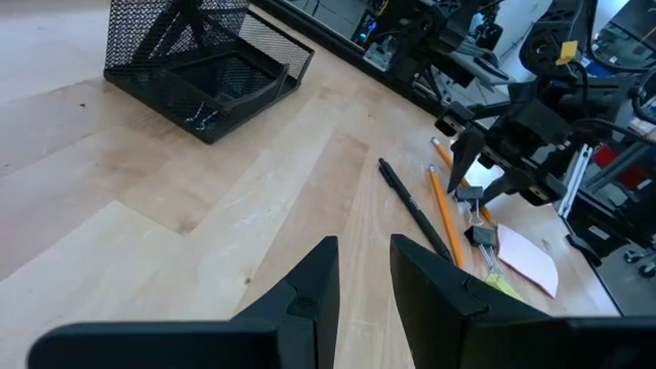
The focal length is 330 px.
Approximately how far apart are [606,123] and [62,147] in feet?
1.628

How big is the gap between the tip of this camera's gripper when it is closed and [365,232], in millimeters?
175

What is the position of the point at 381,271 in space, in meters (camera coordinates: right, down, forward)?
(0.040, 0.065, 0.258)

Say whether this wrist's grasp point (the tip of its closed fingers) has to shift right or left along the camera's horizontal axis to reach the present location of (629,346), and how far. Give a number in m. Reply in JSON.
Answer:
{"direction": "right", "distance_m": 0.022}

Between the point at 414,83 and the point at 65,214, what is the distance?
58.7 cm

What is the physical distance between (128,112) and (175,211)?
100mm

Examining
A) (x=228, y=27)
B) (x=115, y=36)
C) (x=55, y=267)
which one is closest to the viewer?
(x=55, y=267)

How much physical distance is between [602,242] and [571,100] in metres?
0.434

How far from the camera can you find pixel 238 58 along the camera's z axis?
32.1 cm

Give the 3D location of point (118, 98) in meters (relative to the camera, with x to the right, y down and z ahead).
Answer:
(-0.164, -0.068, 0.253)

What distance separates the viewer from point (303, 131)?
0.353 meters

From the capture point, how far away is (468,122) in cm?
43.2

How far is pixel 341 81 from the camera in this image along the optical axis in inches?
20.49

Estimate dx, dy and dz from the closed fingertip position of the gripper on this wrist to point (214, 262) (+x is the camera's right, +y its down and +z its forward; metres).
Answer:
(-0.078, 0.025, 0.084)

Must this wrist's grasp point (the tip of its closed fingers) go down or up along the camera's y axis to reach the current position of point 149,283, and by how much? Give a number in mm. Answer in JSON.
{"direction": "down", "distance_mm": 30}

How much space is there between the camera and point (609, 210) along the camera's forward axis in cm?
66.6

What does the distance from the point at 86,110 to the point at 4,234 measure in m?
0.109

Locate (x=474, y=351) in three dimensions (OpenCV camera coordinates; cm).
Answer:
(2.4, 2.8, 5.6)

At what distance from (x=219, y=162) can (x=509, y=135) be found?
345mm

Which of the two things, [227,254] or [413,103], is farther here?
[413,103]

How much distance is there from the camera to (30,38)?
0.833ft

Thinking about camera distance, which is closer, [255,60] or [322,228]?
[322,228]

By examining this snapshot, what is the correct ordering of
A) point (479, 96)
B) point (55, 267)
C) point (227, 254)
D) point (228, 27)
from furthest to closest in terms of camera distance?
point (479, 96) > point (228, 27) > point (227, 254) > point (55, 267)

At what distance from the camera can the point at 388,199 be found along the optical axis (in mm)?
339

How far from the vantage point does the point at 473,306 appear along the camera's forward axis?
61 millimetres

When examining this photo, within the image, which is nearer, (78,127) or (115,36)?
(78,127)

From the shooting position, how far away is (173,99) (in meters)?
0.255
